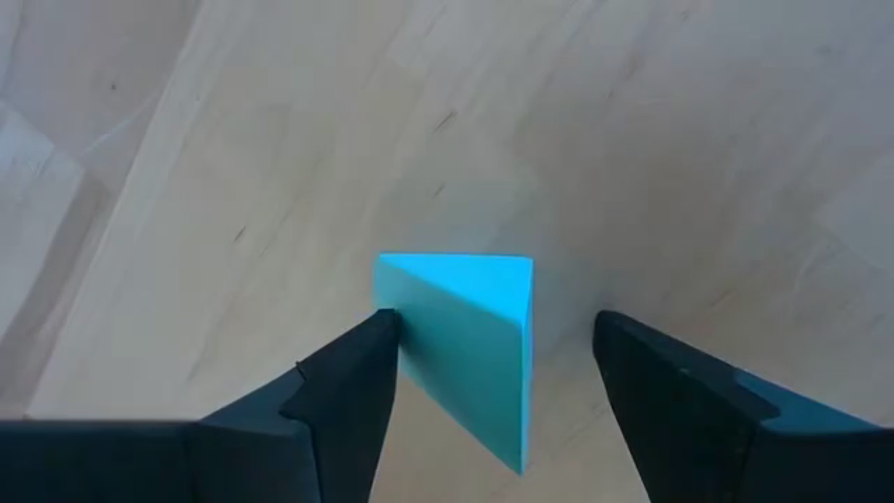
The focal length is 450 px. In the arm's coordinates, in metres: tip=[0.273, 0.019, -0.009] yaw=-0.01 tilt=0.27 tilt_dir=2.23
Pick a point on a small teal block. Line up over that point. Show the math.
Small teal block: pixel (457, 295)
Spot straight below the gripper: (492, 336)
Error right in the image ≈ -0.006 m
Error up in the image ≈ 0.013 m
Image right, in the arm's axes = (cos(yaw), sin(yaw)) = (cos(-0.01), sin(-0.01)) = (1.000, -0.010)
Image up, in the arm's axes = (-sin(yaw), cos(yaw)) = (0.010, 1.000)
Move = error right × image right + error up × image up = -0.006 × (1.000, -0.010) + 0.013 × (0.010, 1.000) = (-0.006, 0.013) m
Target = tip + move = (0.273, 0.019) + (-0.006, 0.013) = (0.267, 0.032) m
Length of the move = √((-0.006)² + 0.013²) = 0.014 m
Lined up before the move (within 0.02 m)? 0.014 < 0.02, so yes
